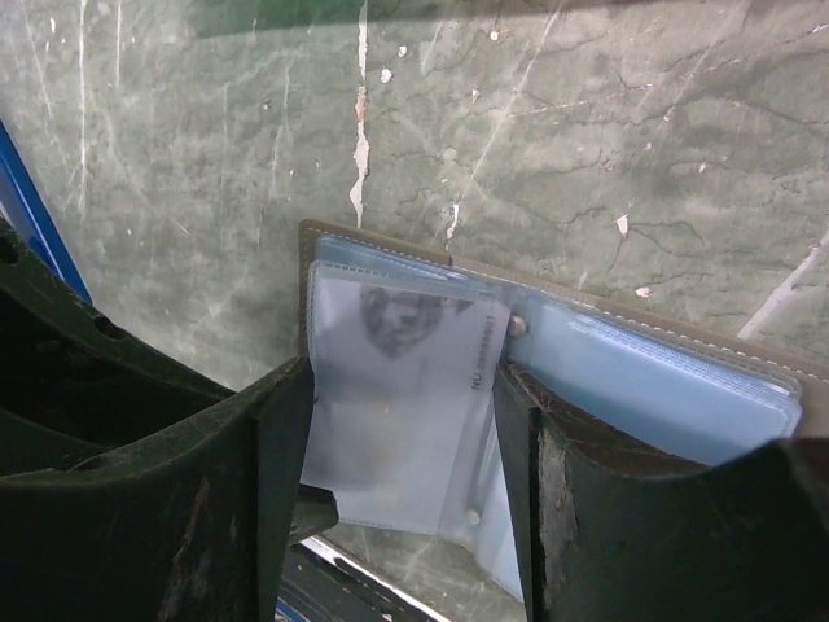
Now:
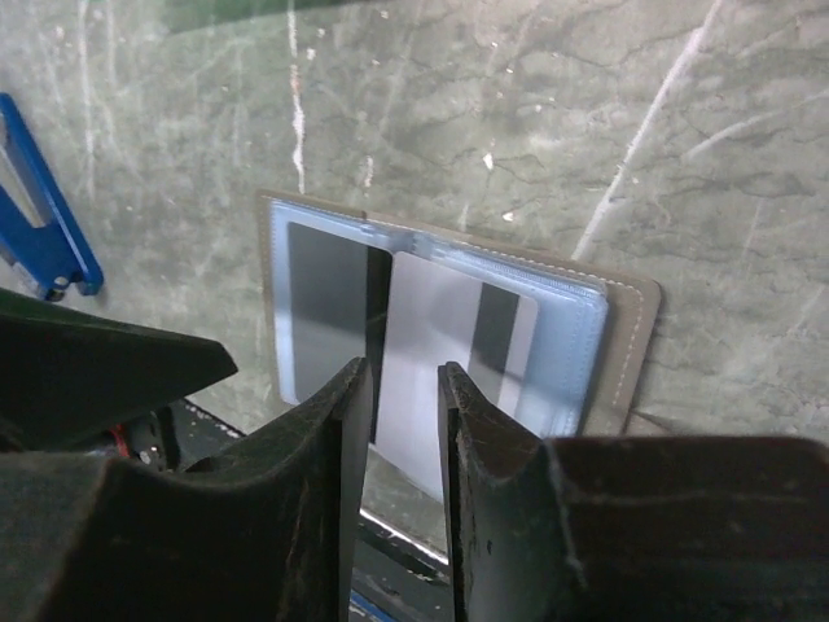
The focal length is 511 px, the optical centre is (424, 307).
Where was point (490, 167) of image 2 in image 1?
[624, 232]
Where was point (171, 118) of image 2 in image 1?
[191, 135]
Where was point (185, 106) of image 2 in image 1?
[211, 123]
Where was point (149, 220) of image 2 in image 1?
[154, 248]
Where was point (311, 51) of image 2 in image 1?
[387, 72]
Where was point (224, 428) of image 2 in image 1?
hidden
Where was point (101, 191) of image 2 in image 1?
[95, 209]
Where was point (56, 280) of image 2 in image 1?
hidden
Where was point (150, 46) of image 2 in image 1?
[170, 49]
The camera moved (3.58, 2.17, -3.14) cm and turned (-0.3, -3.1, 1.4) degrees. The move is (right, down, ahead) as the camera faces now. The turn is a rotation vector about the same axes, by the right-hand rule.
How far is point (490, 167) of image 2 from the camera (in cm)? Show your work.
In image 1: (624, 232)
Lens distortion: small
Corrected for the turn = (624, 232) rotated by (0.3, 3.1, -1.4) degrees = (655, 222)
Shift in x = 655 - 490 = 165 px
Pixels from centre = 655 - 424 = 231 px
Depth = (focal length * move right - pixels from centre * move ahead) / shift = (511 * 3.58 - 231 * (-3.14)) / 165 = (1829.38 - (-725.34)) / 165 = 2554.72 / 165 = 15.5 cm
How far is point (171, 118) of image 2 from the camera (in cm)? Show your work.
In image 1: (191, 135)
Lens distortion: small
Corrected for the turn = (191, 135) rotated by (0.3, 3.1, -1.4) degrees = (219, 141)
Shift in x = 219 - 171 = 48 px
Pixels from centre = 219 - 424 = -205 px
Depth = (focal length * move right - pixels from centre * move ahead) / shift = (511 * 3.58 - (-205) * (-3.14)) / 48 = (1829.38 - 643.7) / 48 = 1185.68 / 48 = 24.7 cm
